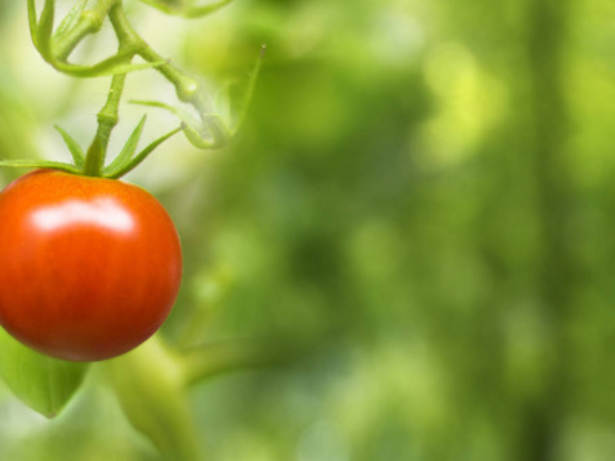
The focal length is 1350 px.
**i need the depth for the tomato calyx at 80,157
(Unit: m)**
Approximately 0.264 m.

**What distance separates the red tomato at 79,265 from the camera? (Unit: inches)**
10.1 in from the camera.

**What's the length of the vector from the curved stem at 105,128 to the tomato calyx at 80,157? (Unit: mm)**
I get 12 mm.

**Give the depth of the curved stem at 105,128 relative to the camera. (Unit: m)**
The camera is 0.255 m from the curved stem at 105,128.

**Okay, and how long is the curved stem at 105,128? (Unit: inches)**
around 0.8 in

